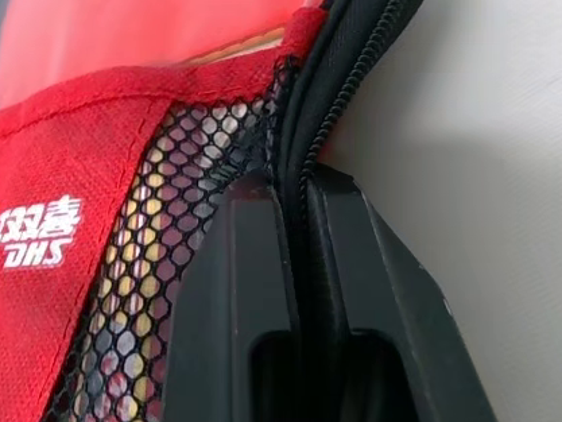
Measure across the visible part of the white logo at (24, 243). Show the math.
Actual size ≈ 1.4 cm
Endpoints: (23, 207), (25, 266)
Size in the image = √((25 − 23)² + (266 − 207)²) = 59 px
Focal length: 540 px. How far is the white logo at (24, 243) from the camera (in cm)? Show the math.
Distance from the camera = focal length × actual size / size in the image = 540 × 1.4 / 59 = 12.8 cm
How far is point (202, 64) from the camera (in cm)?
12.8
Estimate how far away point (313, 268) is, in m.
0.071
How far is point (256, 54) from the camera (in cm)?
10.8
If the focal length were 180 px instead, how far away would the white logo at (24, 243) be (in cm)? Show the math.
Distance from the camera = focal length × actual size / size in the image = 180 × 1.4 / 59 = 4.3 cm
